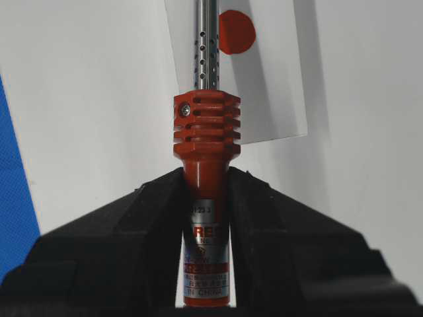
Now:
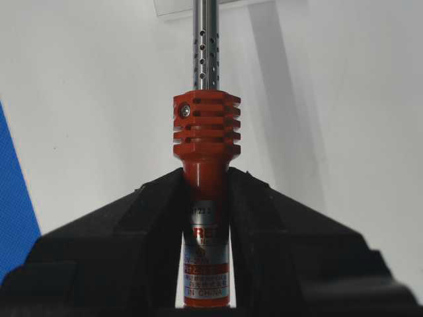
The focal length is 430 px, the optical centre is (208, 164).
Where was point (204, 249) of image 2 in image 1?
moved
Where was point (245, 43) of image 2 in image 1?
[270, 168]
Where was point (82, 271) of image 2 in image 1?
on the gripper
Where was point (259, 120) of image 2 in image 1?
hidden
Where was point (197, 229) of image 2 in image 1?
moved
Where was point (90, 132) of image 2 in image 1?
hidden
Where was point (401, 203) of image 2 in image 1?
out of view
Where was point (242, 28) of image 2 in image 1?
[268, 154]
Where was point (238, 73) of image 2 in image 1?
hidden
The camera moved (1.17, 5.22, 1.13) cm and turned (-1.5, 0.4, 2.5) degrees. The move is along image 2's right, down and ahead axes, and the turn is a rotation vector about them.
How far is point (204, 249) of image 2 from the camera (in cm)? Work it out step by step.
Same point in image 1: it moved, so can't triangulate
Depth ≈ 14.2 cm
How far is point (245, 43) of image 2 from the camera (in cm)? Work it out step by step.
Same point in image 1: (270, 168)
Lens distortion: small
Corrected for the turn = (270, 168) rotated by (1.5, -0.4, -2.5) degrees = (267, 154)
Parallax in y = 154 − 43 = 111 px
Pixels from centre = 154 − 164 = -10 px
Depth = (focal length × move down − pixels from centre × move ahead) / parallax = (430 × 5.22 − (-10) × 1.13) / 111 = (2244.6 − (-11.3)) / 111 = 2255.9 / 111 = 20.3 cm
